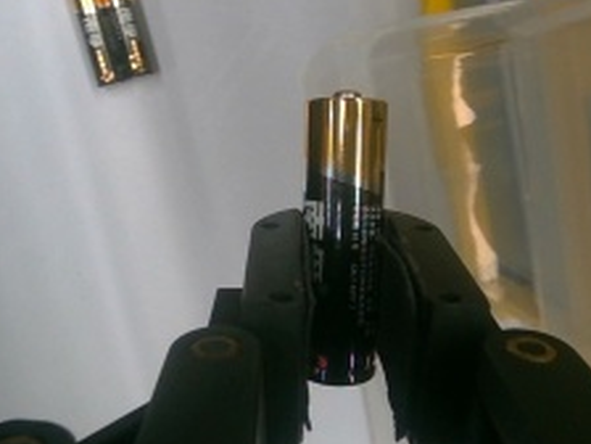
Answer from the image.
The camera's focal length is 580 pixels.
**What's the distance from my viewpoint to the surface at <127, 397>? I need it in centimetres. Just the number.**
32.5

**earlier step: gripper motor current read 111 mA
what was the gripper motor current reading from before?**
111 mA

**If I'm looking through this camera, how far away is the surface at <434, 109>? I need it in centimetres. Just the number.**
30.8

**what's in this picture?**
a black robotic gripper holds a black and gold battery over a pale surface, with more batteries at the top left and a clear plastic item on the right.

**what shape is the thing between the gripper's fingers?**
a cylinder

**Given the surface at <325, 125> and the surface at <515, 437>, return the one farther from the camera.**
surface at <325, 125>

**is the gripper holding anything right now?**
yes, it's holding a black and gold battery upright between its fingers.

**Out of the single battery at <344, 247> and the surface at <486, 101>, which is closer in?**
single battery at <344, 247>

